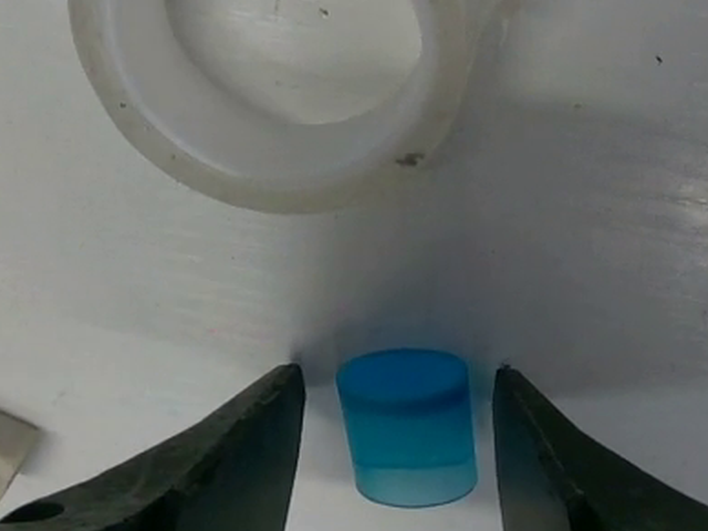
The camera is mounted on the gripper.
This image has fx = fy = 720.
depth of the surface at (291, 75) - 115 mm
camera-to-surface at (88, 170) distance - 130 mm
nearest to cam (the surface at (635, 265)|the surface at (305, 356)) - the surface at (635, 265)
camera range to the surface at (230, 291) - 141 mm
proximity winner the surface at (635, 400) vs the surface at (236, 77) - the surface at (236, 77)
